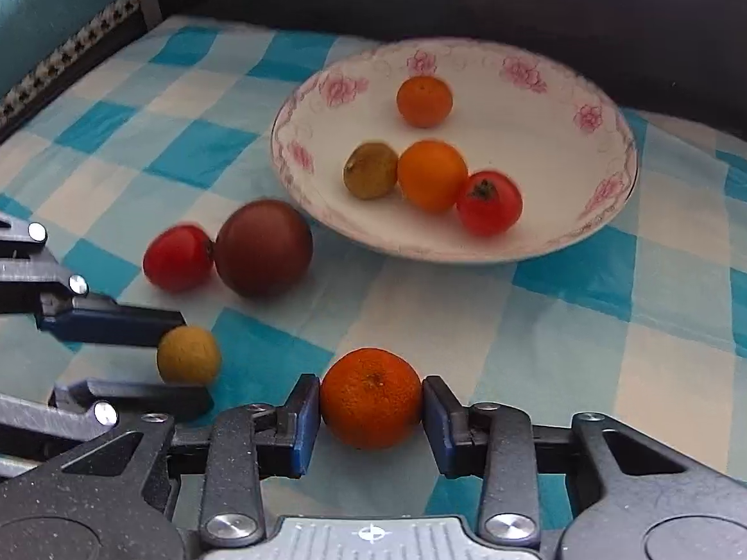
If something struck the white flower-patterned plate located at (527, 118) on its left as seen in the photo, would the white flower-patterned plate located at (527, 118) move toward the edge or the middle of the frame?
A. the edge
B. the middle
A

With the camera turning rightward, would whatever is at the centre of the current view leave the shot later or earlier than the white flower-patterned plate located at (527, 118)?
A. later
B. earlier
B

